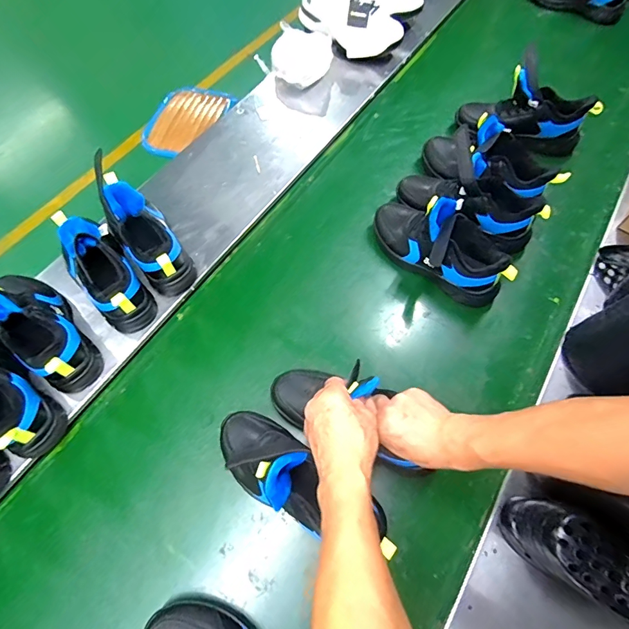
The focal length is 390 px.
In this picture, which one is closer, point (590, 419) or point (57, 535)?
point (590, 419)

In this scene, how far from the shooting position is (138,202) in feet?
2.12

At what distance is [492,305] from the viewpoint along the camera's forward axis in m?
0.71

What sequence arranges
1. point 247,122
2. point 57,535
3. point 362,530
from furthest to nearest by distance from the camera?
point 247,122, point 57,535, point 362,530

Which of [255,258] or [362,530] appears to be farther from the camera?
[255,258]

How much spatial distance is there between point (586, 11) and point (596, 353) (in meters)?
1.16

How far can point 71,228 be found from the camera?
591 millimetres

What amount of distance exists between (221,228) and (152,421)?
0.36 metres

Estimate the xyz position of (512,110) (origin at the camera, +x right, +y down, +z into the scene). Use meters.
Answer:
(0.430, -0.443, 0.856)

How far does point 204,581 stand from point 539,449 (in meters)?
0.45

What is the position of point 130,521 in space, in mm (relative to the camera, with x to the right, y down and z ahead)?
(-255, 287, 548)

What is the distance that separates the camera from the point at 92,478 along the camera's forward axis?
0.57 meters

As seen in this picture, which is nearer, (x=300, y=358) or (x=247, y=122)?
(x=300, y=358)

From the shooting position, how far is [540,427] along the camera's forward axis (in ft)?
1.18

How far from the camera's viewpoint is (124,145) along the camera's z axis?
6.805 feet

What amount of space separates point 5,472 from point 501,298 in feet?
2.70

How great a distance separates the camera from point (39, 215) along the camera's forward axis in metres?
1.66

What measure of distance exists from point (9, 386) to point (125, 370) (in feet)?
0.52

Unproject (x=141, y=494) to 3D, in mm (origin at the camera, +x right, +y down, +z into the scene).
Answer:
(-247, 257, 563)

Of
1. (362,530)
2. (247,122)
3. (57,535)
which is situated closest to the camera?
(362,530)

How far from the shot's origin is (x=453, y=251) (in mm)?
651

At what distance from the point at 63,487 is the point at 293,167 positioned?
70.5 cm

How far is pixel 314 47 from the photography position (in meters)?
0.97
